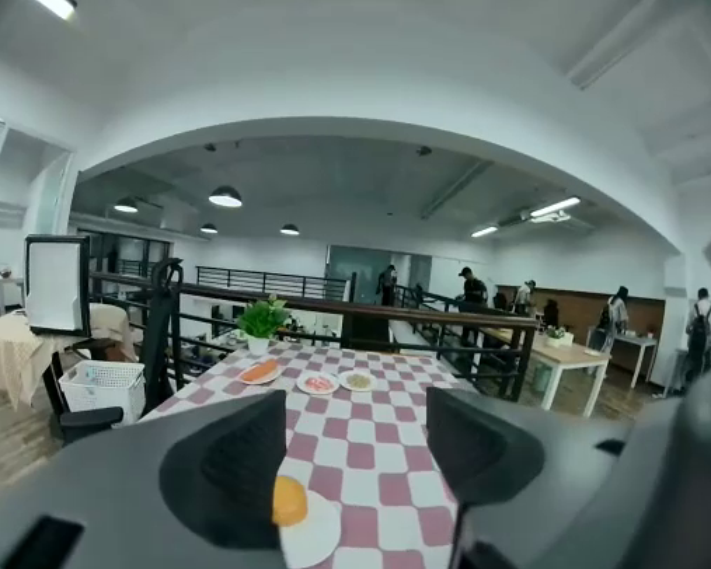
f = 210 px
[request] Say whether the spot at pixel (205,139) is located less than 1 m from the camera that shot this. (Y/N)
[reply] N
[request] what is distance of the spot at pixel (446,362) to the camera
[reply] Somewhere near 2.69 m.
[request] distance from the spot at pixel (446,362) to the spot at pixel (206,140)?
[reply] That's roughly 3.59 m.
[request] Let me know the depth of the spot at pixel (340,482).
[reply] The camera is 0.33 m from the spot at pixel (340,482).
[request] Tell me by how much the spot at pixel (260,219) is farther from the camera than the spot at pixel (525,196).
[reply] The spot at pixel (260,219) sits 2.42 m further back.
